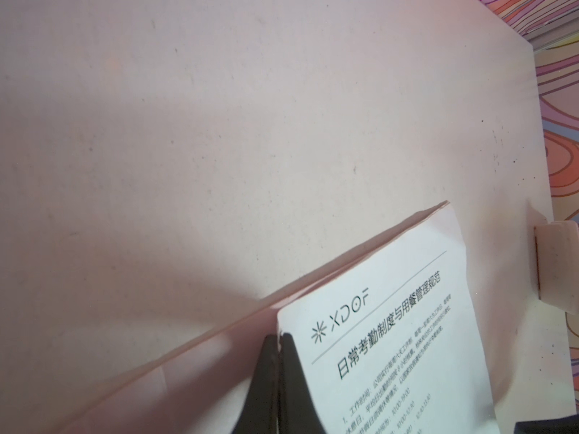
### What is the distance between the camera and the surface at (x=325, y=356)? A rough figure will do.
The distance between the lens and the surface at (x=325, y=356) is 12 centimetres.

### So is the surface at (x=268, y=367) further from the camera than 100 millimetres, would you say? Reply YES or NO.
NO.

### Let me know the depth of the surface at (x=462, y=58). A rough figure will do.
Measured from the camera, the surface at (x=462, y=58) is 26 centimetres away.

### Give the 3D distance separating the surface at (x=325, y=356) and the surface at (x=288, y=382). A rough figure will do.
The Euclidean distance from the surface at (x=325, y=356) to the surface at (x=288, y=382) measures 6 centimetres.

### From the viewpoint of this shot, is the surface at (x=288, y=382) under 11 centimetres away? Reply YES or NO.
YES.

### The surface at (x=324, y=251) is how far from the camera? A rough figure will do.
The surface at (x=324, y=251) has a depth from the camera of 13 centimetres.

